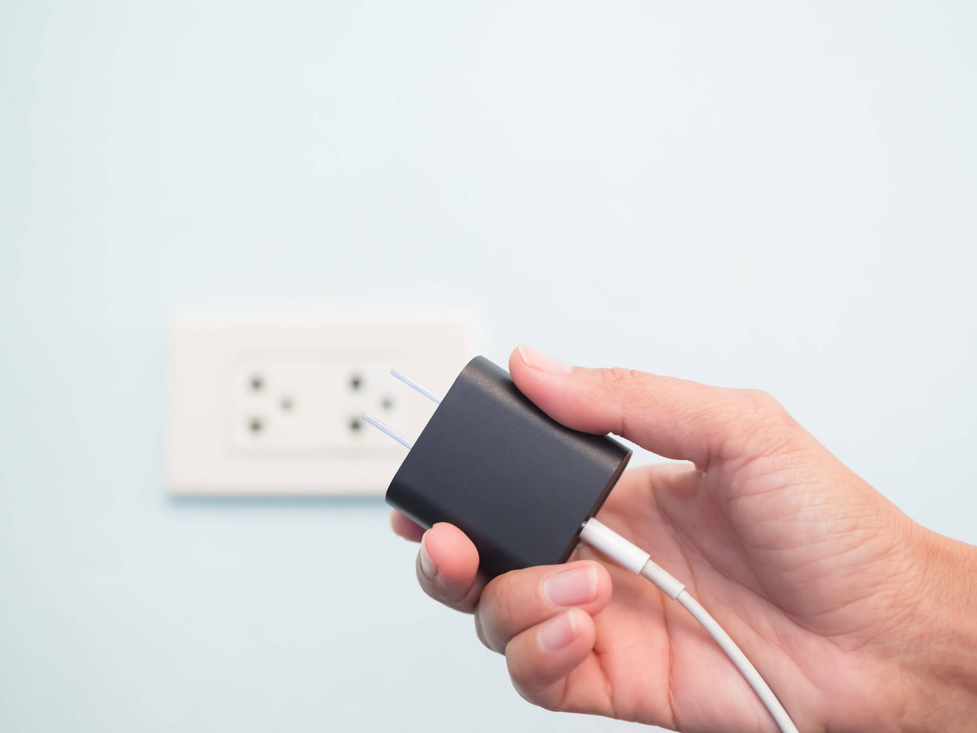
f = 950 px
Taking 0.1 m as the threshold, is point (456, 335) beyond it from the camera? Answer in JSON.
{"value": true}

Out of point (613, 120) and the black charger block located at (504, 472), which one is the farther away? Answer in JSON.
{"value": "point (613, 120)"}

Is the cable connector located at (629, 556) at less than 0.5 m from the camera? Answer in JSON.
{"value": true}

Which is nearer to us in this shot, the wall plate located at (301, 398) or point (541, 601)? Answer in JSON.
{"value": "point (541, 601)"}

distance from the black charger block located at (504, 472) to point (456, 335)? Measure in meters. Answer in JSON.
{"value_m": 0.075}

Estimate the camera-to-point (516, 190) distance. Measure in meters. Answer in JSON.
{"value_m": 0.315}

